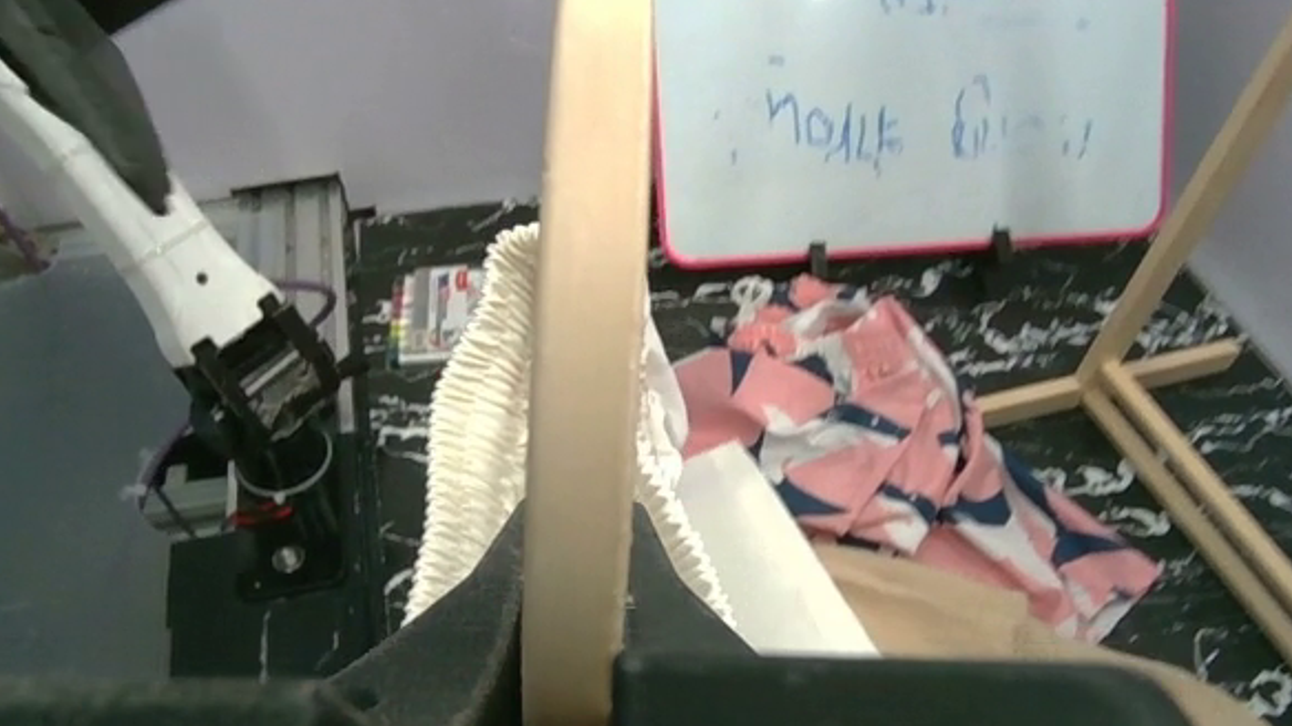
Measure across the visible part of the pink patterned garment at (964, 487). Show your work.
Physical span ≈ 31.3 cm
Opposite edges: (728, 338), (1137, 597)
Span in pixels = √((1137 - 728)² + (597 - 338)²) = 484 px
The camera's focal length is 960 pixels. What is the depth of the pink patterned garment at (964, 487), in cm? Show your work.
Depth = focal length · physical span / span in pixels = 960 · 31.3 / 484 = 62.1 cm
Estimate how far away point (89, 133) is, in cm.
17.2
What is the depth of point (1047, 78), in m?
0.77
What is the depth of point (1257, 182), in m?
0.78
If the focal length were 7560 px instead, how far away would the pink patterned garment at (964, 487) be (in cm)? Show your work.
Depth = focal length · physical span / span in pixels = 7560 · 31.3 / 484 = 488.9 cm
